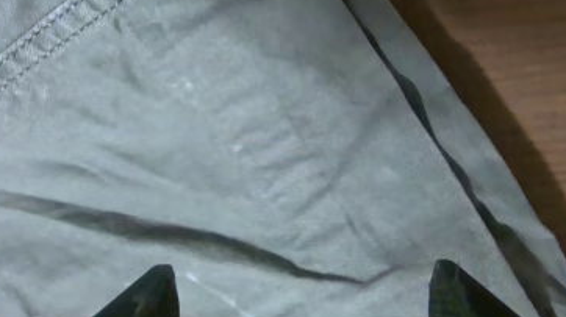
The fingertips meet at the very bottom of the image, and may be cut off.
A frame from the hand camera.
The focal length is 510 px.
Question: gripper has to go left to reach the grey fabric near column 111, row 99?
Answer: yes

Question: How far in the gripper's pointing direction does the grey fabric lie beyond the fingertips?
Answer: Along where the gripper points, the separation between its tips and the grey fabric is 3.8 inches.

